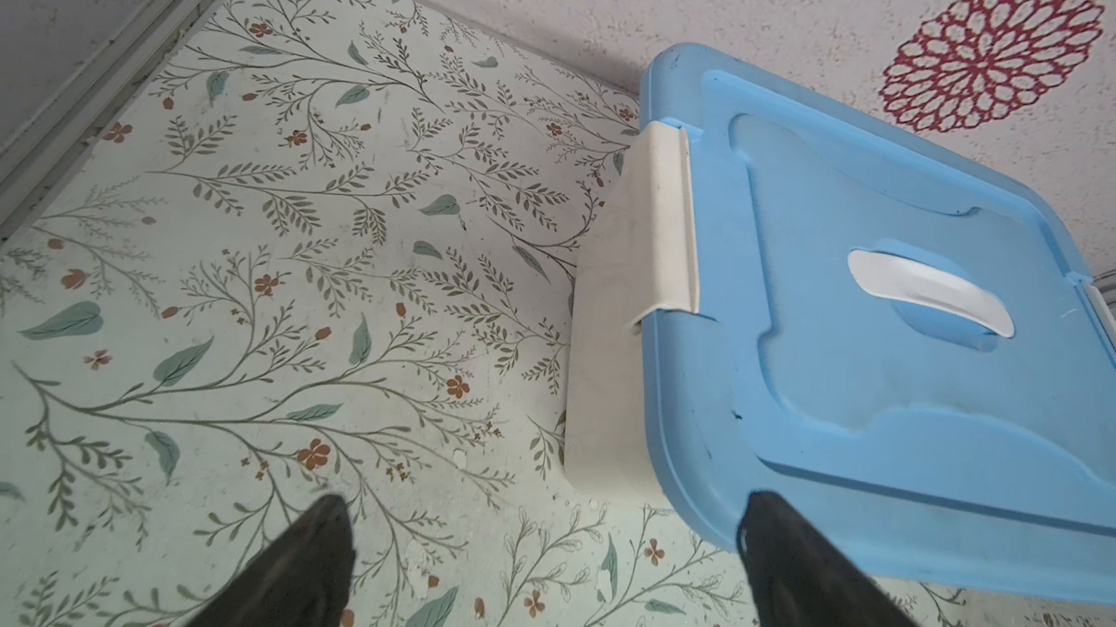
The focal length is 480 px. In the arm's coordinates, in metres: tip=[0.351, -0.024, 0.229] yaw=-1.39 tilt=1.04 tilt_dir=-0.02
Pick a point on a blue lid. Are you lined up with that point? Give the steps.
Blue lid: pixel (959, 442)
Going straight down, the gripper lands at: (422, 544)
Offset right in the image ≈ 0.210 m
Offset up in the image ≈ 0.033 m
Image right, in the arm's axes = (cos(yaw), sin(yaw)) = (cos(-1.39), sin(-1.39)) = (0.180, -0.984)
Image up, in the arm's axes = (-sin(yaw), cos(yaw)) = (0.984, 0.180)
Move = offset right × image right + offset up × image up = 0.210 × (0.180, -0.984) + 0.033 × (0.984, 0.180) = (0.070, -0.201) m
New position = tip + move = (0.351, -0.024) + (0.070, -0.201) = (0.421, -0.225) m
Distance to move = √(0.070² + (-0.201)²) = 0.213 m
Lined up (within 0.02 m)? 0.213 ≥ 0.02, so no
